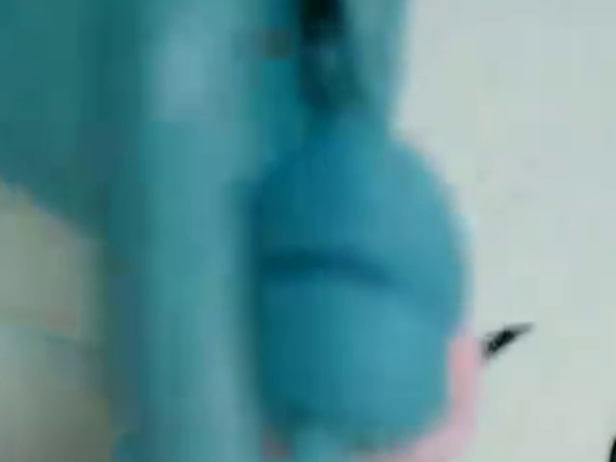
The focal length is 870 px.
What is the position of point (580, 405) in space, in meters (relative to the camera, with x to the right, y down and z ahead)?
(0.068, 0.043, 0.210)

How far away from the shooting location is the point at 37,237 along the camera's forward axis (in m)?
0.230

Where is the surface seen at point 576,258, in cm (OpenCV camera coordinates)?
(7.3, 0.7, 23.3)

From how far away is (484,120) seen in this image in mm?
258

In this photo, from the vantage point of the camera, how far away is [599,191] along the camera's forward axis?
0.245 metres

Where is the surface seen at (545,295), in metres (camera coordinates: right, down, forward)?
(0.063, 0.017, 0.226)

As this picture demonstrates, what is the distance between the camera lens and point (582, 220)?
0.786 feet

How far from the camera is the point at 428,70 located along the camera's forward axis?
10.56 inches

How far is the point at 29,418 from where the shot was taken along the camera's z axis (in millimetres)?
205

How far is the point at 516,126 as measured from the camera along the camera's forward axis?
0.257m

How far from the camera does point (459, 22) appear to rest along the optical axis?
279 mm

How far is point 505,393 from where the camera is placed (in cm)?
21.1
